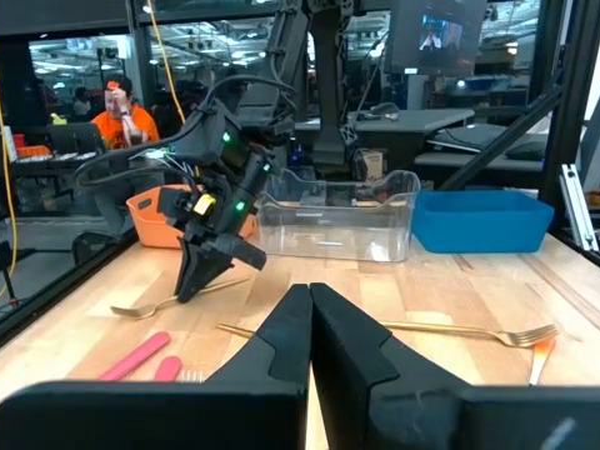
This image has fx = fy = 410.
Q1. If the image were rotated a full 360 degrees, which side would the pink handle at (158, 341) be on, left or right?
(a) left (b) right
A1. (a)

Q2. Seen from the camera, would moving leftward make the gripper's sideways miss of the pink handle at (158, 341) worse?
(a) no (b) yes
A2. (a)

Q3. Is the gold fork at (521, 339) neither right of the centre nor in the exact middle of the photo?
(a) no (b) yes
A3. (a)

